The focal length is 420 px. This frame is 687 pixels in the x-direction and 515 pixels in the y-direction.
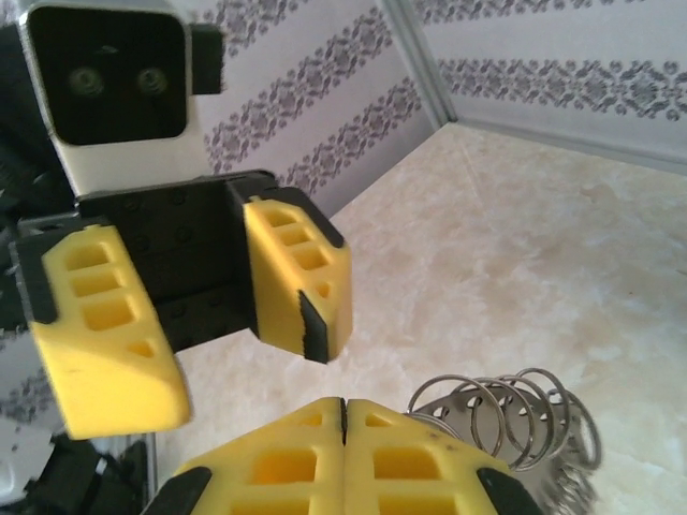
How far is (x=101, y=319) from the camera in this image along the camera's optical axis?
10.5 centimetres

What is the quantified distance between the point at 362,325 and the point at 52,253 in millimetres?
452

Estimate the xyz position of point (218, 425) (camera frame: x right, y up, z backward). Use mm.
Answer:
(-166, -216, -556)

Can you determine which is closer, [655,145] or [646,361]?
[646,361]

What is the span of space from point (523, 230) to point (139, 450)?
0.598 meters

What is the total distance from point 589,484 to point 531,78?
518 millimetres

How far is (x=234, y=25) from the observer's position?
64.0 centimetres

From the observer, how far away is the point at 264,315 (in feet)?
0.526

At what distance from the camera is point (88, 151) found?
0.140 meters

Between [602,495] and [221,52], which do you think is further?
[602,495]

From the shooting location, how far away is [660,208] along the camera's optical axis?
1.432 feet

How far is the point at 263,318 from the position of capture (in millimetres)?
162

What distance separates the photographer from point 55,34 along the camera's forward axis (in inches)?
4.54

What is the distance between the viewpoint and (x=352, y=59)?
0.733 metres

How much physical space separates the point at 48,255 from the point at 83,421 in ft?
0.150

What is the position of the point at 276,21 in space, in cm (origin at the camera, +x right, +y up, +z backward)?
(-10.6, 37.9, -66.1)
